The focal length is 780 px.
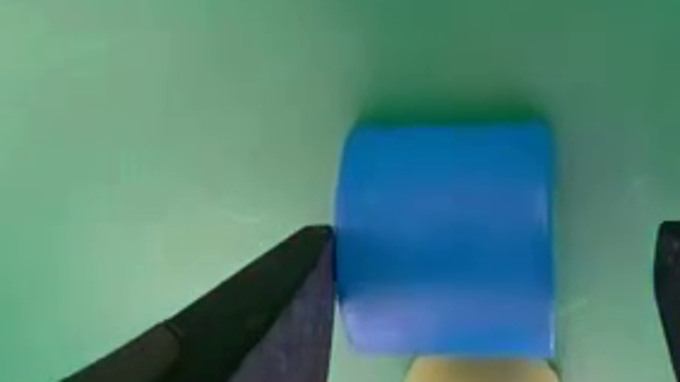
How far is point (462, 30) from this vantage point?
0.10 metres

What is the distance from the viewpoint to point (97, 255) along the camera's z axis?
157 millimetres

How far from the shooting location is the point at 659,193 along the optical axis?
0.11 meters

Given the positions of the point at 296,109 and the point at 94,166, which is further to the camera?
the point at 94,166

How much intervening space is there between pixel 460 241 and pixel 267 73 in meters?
0.04

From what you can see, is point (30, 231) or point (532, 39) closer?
point (532, 39)

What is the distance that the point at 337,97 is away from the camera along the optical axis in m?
0.12

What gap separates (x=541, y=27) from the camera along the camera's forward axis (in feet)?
0.33

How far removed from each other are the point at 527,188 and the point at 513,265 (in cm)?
1.1

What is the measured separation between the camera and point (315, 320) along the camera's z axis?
0.09 meters

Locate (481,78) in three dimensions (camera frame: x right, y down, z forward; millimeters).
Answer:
(20, -16, 108)

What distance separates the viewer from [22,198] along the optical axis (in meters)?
0.15

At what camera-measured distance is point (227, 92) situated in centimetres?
12.2

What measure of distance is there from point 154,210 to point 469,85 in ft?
0.21

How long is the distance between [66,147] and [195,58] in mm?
35

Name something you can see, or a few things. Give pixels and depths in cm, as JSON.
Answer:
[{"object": "blue block", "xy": [445, 236], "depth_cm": 10.6}]

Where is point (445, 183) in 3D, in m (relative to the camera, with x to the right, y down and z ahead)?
(0.015, -0.001, 0.106)

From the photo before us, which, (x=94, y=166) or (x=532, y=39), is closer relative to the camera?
(x=532, y=39)
